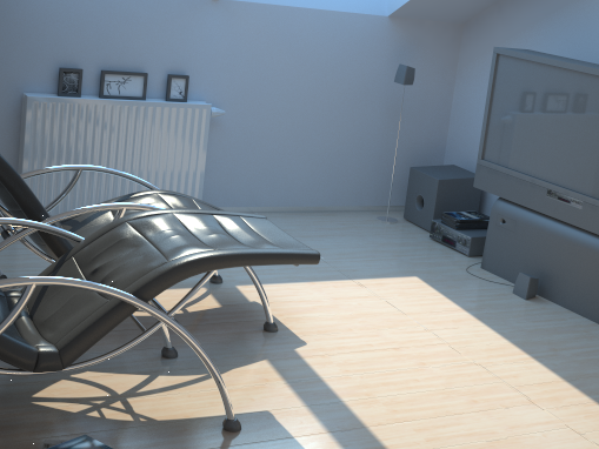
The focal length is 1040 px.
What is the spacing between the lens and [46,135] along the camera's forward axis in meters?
6.72

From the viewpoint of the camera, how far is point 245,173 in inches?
296

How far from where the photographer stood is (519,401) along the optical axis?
4.78m

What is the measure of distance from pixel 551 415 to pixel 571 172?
6.50 ft

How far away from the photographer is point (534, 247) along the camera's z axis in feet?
21.0

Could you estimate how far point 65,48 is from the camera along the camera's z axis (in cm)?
674

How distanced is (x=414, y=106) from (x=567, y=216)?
2109 millimetres

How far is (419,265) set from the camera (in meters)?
6.77

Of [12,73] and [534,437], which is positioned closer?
[534,437]

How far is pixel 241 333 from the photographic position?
17.3ft

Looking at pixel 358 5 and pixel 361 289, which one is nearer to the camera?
pixel 361 289

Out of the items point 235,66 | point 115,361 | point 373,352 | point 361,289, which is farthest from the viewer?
point 235,66

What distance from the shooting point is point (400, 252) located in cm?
702

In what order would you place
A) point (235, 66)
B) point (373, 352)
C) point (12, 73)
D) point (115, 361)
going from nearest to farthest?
point (115, 361), point (373, 352), point (12, 73), point (235, 66)

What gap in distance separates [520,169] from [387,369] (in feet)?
6.94

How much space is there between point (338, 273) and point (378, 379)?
1.59 meters

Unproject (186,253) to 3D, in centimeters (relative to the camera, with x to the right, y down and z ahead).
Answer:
(-43, 11, 411)

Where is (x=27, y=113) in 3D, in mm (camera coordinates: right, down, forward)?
(-1671, -694, 6637)

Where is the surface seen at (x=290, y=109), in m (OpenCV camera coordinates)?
(-0.07, -0.83, 7.53)

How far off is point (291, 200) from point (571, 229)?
2314 millimetres

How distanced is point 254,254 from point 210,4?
11.0ft

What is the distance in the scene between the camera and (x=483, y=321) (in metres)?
5.82

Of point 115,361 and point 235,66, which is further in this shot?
point 235,66
